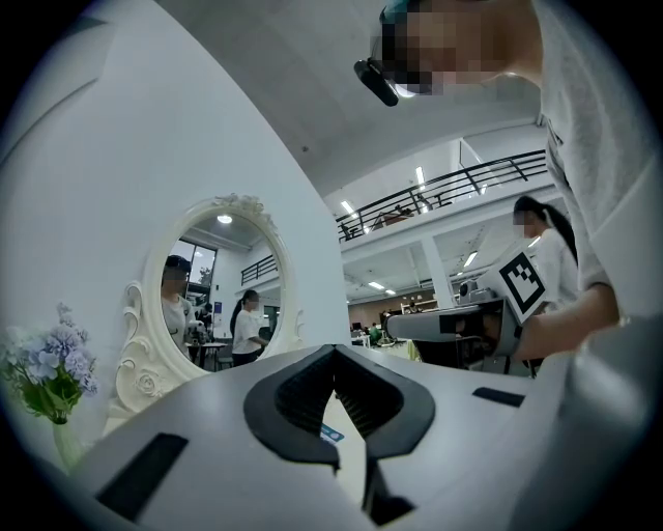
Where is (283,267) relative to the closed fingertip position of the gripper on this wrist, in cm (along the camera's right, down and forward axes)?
(-22.0, -6.0, 56.5)

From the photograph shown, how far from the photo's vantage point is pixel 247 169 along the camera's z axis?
0.584m

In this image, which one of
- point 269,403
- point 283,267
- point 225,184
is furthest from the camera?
point 283,267

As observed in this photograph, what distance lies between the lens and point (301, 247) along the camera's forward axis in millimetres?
813

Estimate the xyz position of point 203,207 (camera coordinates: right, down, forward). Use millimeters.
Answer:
(-403, -192, 394)

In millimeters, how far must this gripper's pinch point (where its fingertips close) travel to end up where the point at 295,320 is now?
561

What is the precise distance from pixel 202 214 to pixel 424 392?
0.602 metres

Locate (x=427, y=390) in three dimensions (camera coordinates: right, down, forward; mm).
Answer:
(40, 51, 49)

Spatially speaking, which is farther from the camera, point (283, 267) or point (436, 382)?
point (283, 267)

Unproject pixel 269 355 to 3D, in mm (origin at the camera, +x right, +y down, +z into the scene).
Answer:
(-214, 304, 486)

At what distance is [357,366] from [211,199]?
23.76 inches

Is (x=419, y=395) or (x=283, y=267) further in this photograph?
(x=283, y=267)

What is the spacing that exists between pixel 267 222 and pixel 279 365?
0.647m

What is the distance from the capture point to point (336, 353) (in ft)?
0.316

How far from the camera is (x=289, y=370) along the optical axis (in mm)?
71

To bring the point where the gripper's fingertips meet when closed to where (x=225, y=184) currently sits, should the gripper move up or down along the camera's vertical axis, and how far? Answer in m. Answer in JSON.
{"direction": "up", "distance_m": 0.371}

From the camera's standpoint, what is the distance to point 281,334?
0.552 meters

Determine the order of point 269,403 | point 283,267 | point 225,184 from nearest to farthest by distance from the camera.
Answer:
1. point 269,403
2. point 225,184
3. point 283,267

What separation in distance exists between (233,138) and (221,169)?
0.781ft

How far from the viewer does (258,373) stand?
6.6 centimetres

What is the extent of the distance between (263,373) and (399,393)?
0.064 meters

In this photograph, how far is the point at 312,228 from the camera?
978mm

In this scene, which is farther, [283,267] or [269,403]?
[283,267]

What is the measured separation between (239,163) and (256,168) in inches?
3.77

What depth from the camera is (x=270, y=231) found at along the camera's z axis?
2.097 feet

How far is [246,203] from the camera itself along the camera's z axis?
0.531 m

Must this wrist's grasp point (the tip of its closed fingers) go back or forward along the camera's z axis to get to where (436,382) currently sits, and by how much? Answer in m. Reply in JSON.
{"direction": "back", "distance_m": 0.057}
